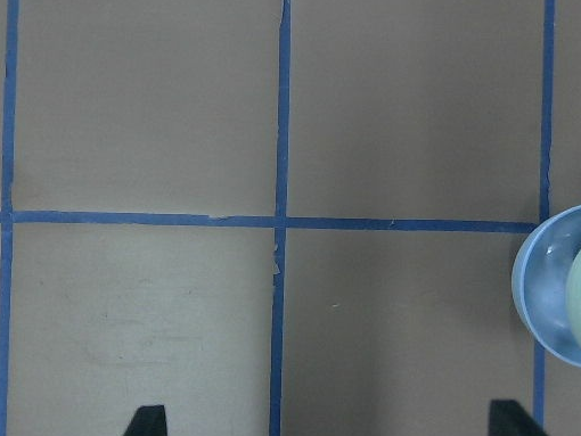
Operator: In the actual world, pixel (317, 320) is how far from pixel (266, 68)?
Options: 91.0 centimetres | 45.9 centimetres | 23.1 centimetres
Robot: 23.1 centimetres
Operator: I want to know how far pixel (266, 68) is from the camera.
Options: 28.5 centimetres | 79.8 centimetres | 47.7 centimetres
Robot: 47.7 centimetres
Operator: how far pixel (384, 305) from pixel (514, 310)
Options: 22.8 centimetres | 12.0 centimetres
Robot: 12.0 centimetres
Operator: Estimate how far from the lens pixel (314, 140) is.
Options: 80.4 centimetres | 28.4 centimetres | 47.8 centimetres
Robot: 47.8 centimetres
